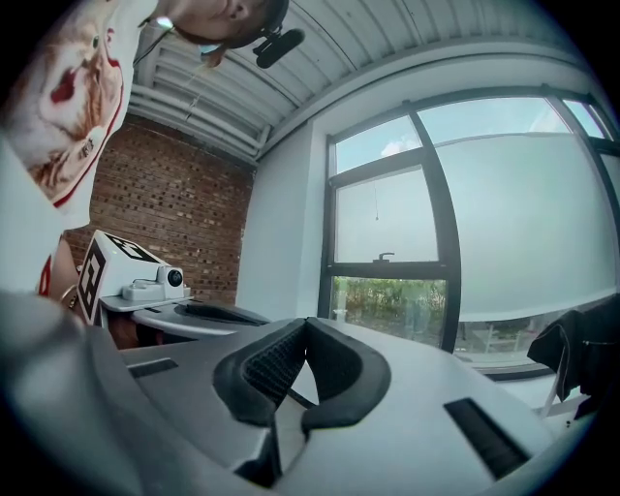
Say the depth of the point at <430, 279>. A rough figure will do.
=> It's roughly 0.7 m from the lens.
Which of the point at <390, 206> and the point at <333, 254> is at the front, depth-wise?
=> The point at <390, 206>, it seems.
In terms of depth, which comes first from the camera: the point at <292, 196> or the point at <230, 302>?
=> The point at <292, 196>.
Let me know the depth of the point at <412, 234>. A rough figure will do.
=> 0.9 m or so.
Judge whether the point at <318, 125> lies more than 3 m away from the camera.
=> no
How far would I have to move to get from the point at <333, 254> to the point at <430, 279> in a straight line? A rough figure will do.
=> Estimated: 0.7 m.
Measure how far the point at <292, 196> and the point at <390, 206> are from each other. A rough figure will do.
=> About 0.8 m, straight-line.
